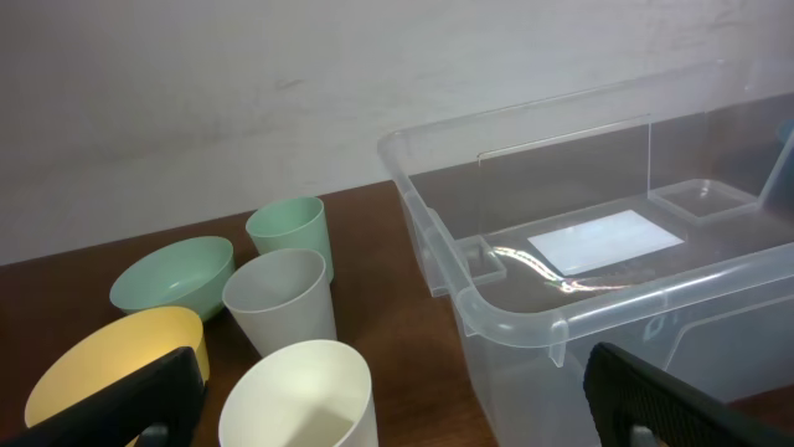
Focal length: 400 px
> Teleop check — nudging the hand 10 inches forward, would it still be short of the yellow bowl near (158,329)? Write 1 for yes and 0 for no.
0
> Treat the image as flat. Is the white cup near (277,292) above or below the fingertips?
Above.
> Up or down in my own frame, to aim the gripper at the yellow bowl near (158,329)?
Down.
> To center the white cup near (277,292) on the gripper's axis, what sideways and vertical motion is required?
3.9 inches to the left / 4.9 inches down.
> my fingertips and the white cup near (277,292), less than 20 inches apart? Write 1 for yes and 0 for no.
1
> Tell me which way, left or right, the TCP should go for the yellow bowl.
Left.
